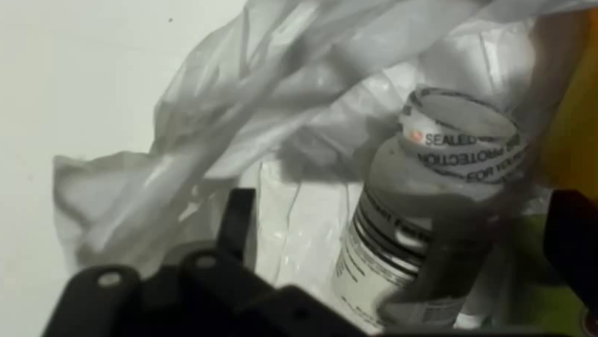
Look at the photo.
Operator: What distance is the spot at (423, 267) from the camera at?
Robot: Roughly 171 millimeters from the viewpoint.
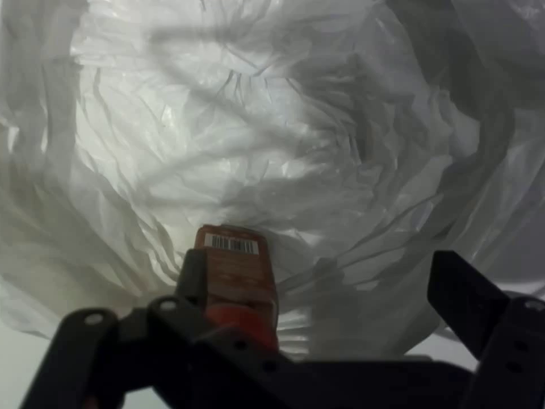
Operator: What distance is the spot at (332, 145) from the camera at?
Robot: Roughly 239 millimeters from the viewpoint.
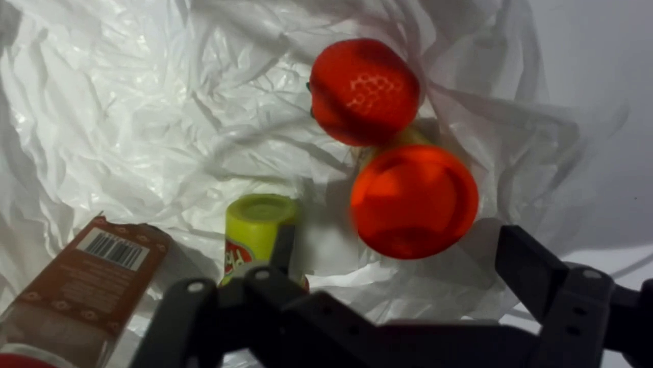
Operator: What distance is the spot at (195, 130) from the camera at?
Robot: Roughly 186 millimeters from the viewpoint.
